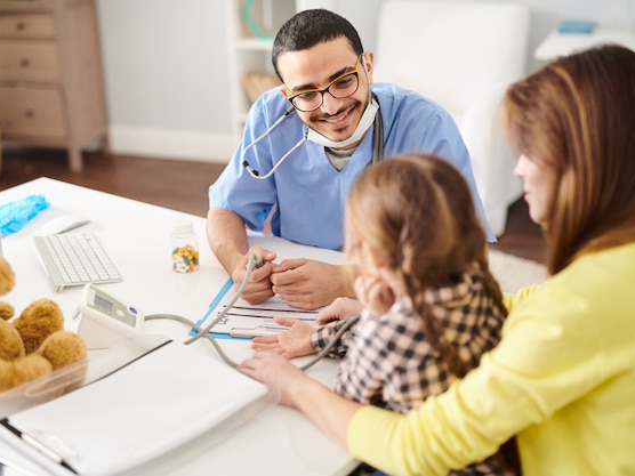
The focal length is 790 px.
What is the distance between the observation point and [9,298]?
1420mm

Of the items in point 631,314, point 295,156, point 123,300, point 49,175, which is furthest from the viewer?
point 49,175

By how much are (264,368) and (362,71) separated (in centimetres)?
70

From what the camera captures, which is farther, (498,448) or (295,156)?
(295,156)

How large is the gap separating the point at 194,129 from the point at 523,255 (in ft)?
6.77

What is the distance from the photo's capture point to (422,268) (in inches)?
37.0

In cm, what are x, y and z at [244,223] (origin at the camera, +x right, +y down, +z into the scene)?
(-16, -3, 178)

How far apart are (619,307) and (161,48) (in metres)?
3.65

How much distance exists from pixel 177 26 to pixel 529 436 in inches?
139

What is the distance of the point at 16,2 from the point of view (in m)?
3.89

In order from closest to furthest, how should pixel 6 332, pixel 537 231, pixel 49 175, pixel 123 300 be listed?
pixel 6 332
pixel 123 300
pixel 537 231
pixel 49 175

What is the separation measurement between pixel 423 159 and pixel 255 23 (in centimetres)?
296

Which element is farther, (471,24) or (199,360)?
(471,24)

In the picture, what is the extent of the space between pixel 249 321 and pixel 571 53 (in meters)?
0.67

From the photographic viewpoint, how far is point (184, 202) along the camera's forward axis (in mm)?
3682

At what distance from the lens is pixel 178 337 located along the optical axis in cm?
129

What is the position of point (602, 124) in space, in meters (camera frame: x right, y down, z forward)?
(0.34, -0.13, 0.93)

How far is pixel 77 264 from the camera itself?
1.52 m

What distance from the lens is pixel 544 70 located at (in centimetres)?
101

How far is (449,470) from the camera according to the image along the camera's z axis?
100 centimetres

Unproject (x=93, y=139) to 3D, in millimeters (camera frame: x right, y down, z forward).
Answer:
(-1222, -535, 4293)

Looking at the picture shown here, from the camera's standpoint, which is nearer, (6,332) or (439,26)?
(6,332)

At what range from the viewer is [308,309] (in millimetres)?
1387
